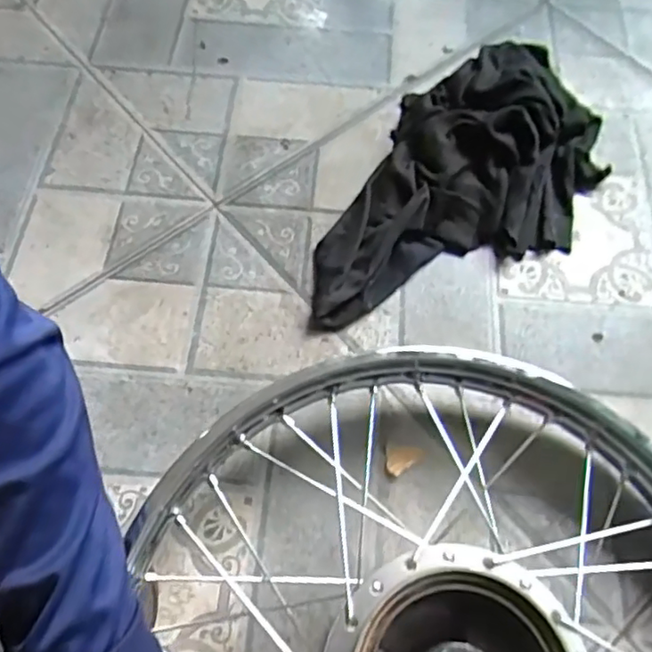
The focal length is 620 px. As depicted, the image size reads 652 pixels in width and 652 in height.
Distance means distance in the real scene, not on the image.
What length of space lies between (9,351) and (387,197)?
407mm

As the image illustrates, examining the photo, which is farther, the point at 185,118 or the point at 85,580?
the point at 185,118

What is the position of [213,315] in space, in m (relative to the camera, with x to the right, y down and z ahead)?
(-0.101, -0.009, 0.558)

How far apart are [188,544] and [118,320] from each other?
20.7cm

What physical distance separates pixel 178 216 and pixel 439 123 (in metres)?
0.28

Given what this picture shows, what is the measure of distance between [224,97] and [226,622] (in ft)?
1.73

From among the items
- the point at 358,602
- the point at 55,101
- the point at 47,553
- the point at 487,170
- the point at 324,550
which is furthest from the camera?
the point at 55,101

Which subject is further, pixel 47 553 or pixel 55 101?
pixel 55 101

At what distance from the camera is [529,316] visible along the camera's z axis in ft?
1.87

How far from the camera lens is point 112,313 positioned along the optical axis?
55.5 cm

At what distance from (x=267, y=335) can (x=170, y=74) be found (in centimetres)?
34.2

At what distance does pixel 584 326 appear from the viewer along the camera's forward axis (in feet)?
1.85

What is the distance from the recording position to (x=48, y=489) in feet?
0.93

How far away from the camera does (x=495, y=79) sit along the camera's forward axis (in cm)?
64.3

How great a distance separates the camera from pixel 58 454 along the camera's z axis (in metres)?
0.29

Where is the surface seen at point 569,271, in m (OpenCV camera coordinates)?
(0.233, -0.052, 0.592)

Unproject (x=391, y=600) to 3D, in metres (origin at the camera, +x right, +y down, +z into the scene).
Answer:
(0.040, 0.170, 0.383)

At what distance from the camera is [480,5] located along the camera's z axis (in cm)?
76.1

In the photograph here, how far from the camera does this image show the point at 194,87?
690 millimetres

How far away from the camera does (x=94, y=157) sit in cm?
64.7

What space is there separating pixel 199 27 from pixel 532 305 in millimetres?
508

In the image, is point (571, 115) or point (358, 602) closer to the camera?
point (358, 602)

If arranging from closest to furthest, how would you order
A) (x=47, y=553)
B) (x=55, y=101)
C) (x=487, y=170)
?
(x=47, y=553) < (x=487, y=170) < (x=55, y=101)
